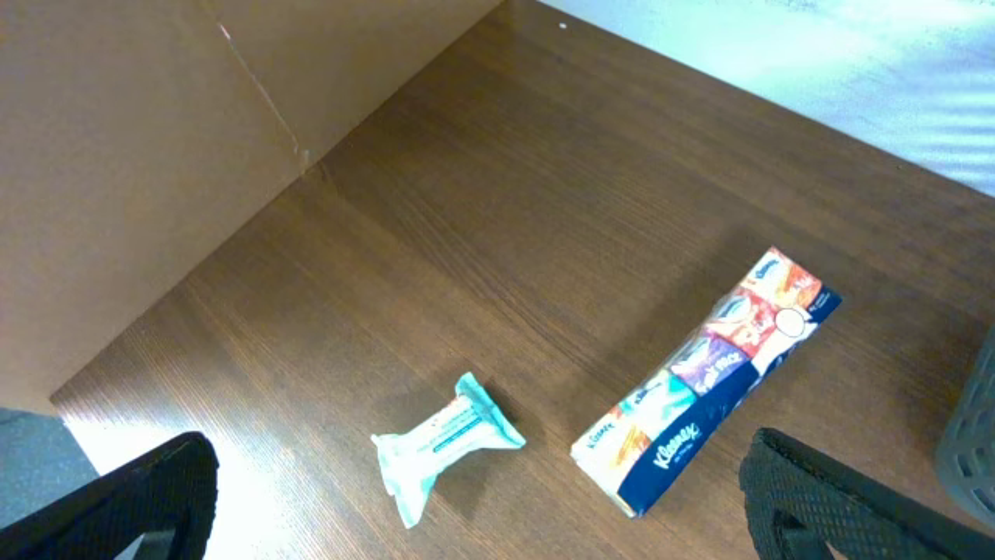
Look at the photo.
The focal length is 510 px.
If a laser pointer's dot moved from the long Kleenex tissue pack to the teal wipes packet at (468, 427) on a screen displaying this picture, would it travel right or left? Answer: left
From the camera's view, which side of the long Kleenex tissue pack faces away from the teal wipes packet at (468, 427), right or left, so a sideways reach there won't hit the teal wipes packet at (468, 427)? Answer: right
